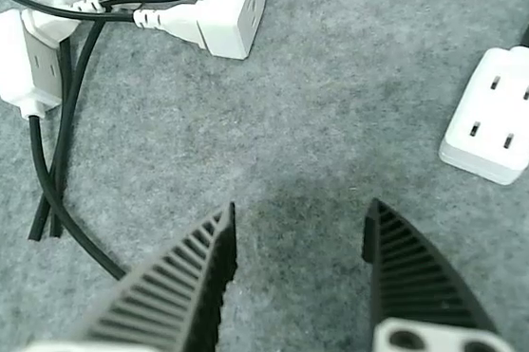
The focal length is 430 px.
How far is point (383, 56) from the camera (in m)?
0.205
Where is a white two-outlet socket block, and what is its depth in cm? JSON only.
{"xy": [500, 114], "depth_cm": 16.1}
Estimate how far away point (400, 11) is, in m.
0.213
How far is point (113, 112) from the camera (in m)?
0.226
